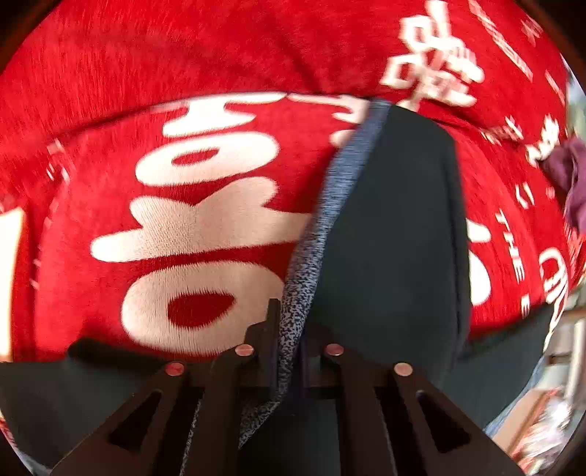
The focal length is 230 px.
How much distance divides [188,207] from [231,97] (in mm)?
159

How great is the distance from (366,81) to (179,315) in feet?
1.13

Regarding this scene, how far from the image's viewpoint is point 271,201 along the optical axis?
0.17 m

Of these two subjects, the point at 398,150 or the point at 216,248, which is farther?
the point at 398,150

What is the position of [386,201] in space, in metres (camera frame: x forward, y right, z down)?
(0.166, 0.078, -0.037)

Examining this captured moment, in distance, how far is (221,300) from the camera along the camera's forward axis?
0.13m

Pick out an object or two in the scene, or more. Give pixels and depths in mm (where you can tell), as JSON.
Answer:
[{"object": "red blanket", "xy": [183, 220], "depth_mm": 162}, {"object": "black pants", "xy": [396, 238], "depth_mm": 154}, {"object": "purple cloth", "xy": [575, 183]}]

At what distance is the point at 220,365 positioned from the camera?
0.232ft

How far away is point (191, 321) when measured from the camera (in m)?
0.12

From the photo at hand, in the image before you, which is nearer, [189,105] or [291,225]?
[291,225]

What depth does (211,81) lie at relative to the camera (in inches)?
8.29

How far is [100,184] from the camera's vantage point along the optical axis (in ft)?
0.55

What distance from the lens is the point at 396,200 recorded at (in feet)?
0.55

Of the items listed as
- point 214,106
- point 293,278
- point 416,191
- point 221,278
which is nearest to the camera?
point 293,278

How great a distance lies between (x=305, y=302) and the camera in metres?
0.11

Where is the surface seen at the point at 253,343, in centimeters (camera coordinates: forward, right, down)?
(8.8, -1.4, 4.0)

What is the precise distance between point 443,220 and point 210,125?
0.25 meters

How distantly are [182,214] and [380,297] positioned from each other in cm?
15.6
